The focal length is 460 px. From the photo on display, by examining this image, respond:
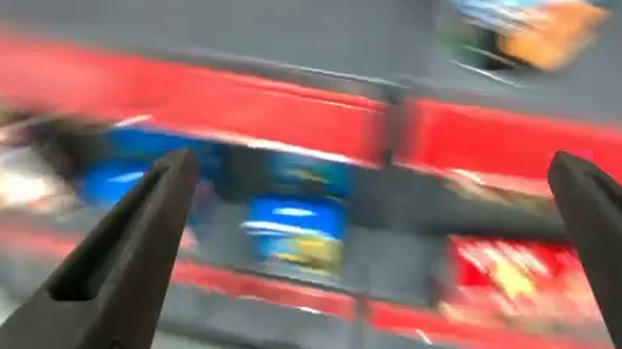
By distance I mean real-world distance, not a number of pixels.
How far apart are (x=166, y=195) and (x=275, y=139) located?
0.482ft

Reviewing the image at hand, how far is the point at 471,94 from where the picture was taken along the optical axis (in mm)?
223

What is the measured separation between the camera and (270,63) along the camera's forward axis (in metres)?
0.24

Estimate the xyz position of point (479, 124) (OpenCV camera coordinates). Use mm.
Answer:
(84, -25, 222)

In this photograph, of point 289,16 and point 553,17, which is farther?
point 289,16

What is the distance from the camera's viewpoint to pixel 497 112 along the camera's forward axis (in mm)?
218

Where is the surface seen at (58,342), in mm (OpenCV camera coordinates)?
(-37, 25, 70)

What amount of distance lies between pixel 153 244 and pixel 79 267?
0.01 m

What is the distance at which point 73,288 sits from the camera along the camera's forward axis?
83mm

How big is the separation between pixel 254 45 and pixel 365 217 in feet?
1.29

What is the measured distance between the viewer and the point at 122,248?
91 millimetres

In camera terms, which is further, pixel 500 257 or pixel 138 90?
pixel 500 257

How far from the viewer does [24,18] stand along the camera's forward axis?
0.26 metres

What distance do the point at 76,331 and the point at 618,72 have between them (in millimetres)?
258

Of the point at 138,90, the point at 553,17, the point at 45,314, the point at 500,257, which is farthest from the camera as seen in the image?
the point at 500,257

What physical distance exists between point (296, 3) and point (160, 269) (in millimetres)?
195

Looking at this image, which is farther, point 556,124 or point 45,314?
point 556,124

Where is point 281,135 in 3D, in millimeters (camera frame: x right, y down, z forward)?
(-15, -21, 247)

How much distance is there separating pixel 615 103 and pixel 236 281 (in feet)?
1.50

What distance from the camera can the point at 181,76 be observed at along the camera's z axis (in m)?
0.24

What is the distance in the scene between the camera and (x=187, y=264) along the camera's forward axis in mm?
579

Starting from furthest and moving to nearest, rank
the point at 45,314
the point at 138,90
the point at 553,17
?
the point at 138,90
the point at 553,17
the point at 45,314

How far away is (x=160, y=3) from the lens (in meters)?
0.26
